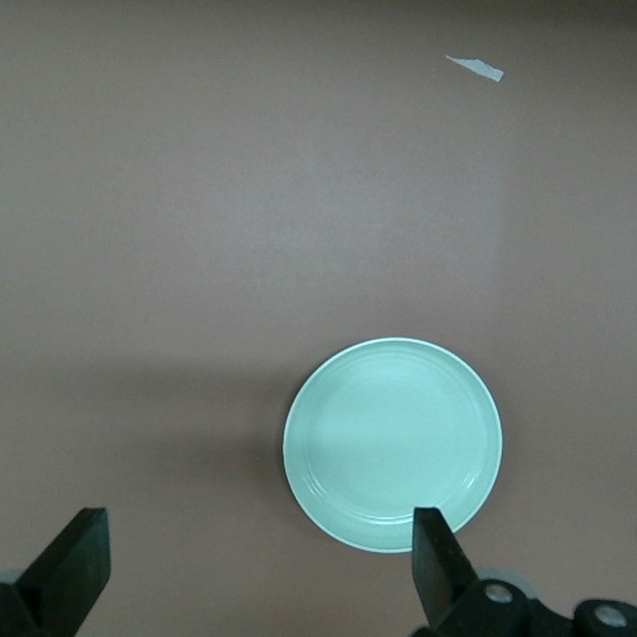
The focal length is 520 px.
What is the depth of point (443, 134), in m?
0.469
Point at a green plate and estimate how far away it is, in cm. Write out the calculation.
Pixel: (392, 427)
Edges: (290, 486), (493, 400)
Apparent span = √((493 − 290)² + (486 − 400)²) = 220 px
Physical span ≈ 19.7 cm
Distance = focal length × physical span / apparent span = 520 × 19.7 / 220 = 46.6 cm
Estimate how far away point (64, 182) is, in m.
0.464
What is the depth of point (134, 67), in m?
0.458
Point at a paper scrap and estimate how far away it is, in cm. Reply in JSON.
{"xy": [483, 69], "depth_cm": 46.6}
